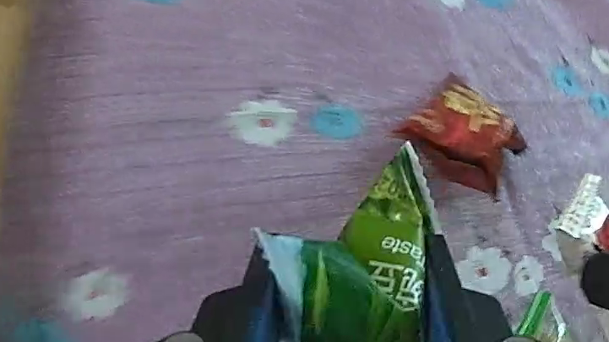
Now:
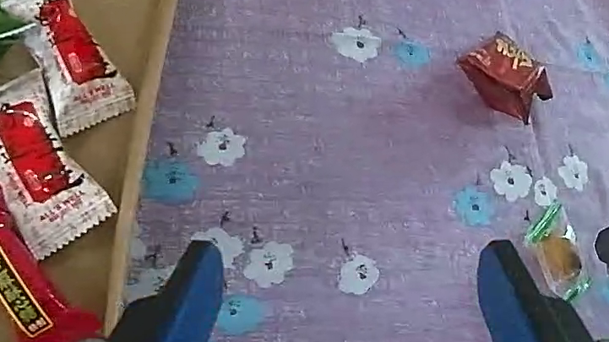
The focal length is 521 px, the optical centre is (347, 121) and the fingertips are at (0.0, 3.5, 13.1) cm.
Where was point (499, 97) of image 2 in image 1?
[457, 169]
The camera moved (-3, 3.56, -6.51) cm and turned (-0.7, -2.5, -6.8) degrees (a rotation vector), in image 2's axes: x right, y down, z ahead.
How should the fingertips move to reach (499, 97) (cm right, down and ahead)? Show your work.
Match in image 1: (457, 169)
Lens distortion: small
Without the rotation = (457, 169) rotated by (0.7, 2.5, 6.8) degrees = (475, 177)
Shift in y = 177 - 97 = 80 px
Pixels from centre = 177 - 121 = 56 px
Depth = (focal length × move down - pixels from centre × move ahead) / shift = (521 × 3.56 - 56 × (-6.51)) / 80 = (1854.76 - (-364.56)) / 80 = 2219.32 / 80 = 27.7 cm
Right of the camera ≈ 8.4 cm
Down from the camera ≈ -1.3 cm
From the fingertips = (right, down, depth) - fingertips = (8.4, -1.3, 27.7) - (0.0, 3.5, 13.1) = (8.4, -4.8, 14.6) cm
Would closing now pinch that exact spot? no
